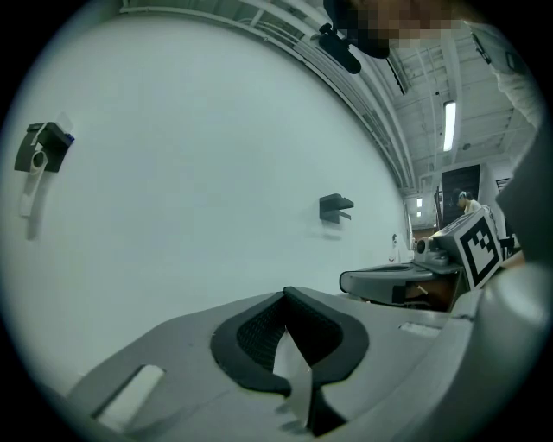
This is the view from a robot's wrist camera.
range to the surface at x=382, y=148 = 168.6 centimetres
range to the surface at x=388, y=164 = 226.4 centimetres
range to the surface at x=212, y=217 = 32.3 centimetres
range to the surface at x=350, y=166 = 88.1 centimetres
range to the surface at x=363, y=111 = 127.0 centimetres
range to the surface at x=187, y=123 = 29.6 centimetres
